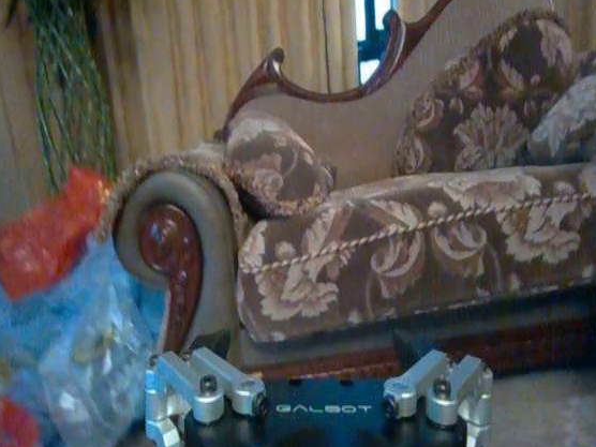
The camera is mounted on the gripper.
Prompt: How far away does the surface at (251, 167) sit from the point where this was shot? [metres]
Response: roughly 0.953 metres

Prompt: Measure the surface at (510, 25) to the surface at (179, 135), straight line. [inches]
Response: roughly 77.1 inches

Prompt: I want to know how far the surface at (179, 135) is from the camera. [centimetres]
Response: roughly 239.6 centimetres

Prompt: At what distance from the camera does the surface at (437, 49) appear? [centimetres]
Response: roughly 171.0 centimetres

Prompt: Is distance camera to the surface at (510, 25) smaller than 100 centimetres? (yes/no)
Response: no

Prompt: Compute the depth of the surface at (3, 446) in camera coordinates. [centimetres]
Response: roughly 75.1 centimetres

